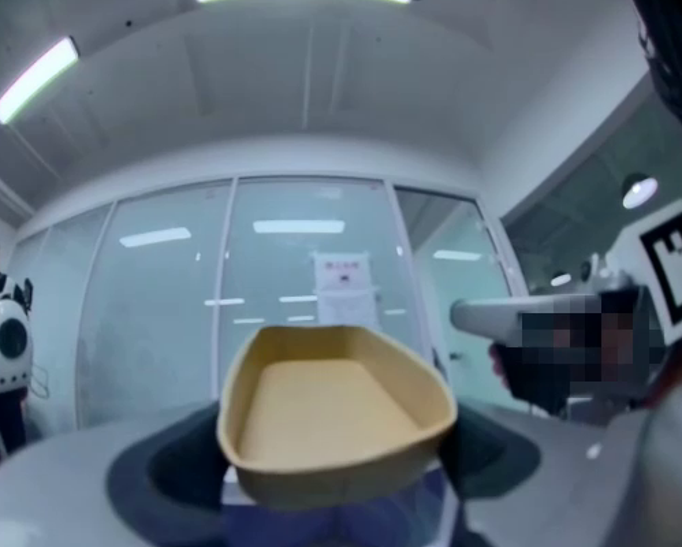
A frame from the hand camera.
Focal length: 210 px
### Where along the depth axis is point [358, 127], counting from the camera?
1.78 m

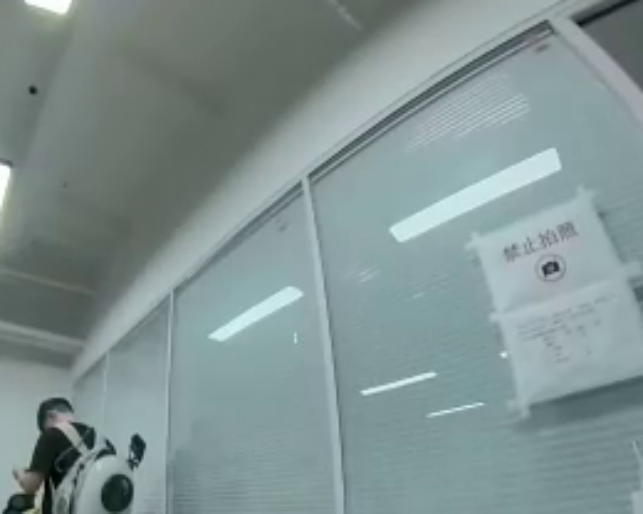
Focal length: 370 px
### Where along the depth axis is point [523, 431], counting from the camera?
0.77 m

